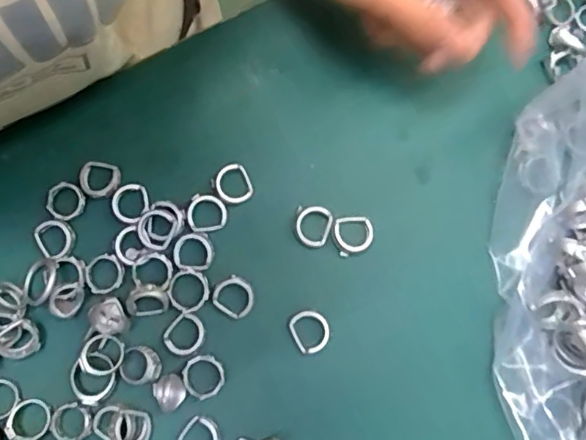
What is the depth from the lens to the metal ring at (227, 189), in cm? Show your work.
Opposite edges: (225, 165), (240, 204)
Actual size across the view ~ 2.5 cm
Size in the image = sqrt((240 - 225)**2 + (204 - 165)**2) = 42 px
Focal length ~ 570 px
Distance from the camera = focal length * actual size / size in the image = 570 * 2.5 / 42 = 33.9 cm
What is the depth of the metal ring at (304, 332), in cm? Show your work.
Opposite edges: (309, 310), (309, 355)
Actual size across the view ~ 2.6 cm
Size in the image = 355 - 310 = 45 px
Distance from the camera = focal length * actual size / size in the image = 570 * 2.6 / 45 = 32.9 cm
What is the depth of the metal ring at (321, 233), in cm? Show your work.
Opposite edges: (314, 205), (314, 248)
Actual size across the view ~ 2.6 cm
Size in the image = 248 - 205 = 43 px
Distance from the camera = focal length * actual size / size in the image = 570 * 2.6 / 43 = 34.5 cm
